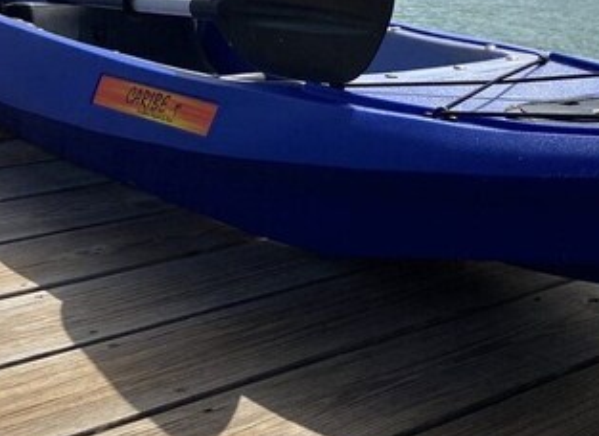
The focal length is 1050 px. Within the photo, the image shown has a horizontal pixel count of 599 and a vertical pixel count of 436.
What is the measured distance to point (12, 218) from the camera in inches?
108

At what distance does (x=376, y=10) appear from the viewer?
2122 mm

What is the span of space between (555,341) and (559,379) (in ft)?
0.52

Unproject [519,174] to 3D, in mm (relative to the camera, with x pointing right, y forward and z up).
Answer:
(388, 1828, 76)

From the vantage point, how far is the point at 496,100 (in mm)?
2246

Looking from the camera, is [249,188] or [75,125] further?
[75,125]

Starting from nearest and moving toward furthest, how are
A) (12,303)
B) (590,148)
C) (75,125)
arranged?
(590,148) → (12,303) → (75,125)

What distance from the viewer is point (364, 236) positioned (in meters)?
2.12

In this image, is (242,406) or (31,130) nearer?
(242,406)

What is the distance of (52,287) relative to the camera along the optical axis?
235 centimetres

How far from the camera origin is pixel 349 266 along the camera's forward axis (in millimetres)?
2504

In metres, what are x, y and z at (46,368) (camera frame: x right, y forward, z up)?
(-0.47, 2.01, -0.27)

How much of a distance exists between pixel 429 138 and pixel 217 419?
635mm

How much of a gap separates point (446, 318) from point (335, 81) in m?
0.56

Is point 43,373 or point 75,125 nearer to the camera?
point 43,373

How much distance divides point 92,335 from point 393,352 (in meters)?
0.60

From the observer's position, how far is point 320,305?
230cm

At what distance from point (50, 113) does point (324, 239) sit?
974 millimetres

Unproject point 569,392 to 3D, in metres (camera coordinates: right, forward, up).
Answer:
(0.51, 1.98, -0.33)

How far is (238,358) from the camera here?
206 cm

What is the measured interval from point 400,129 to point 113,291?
0.76 metres

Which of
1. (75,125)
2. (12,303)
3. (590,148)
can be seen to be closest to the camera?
(590,148)

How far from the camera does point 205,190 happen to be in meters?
2.42
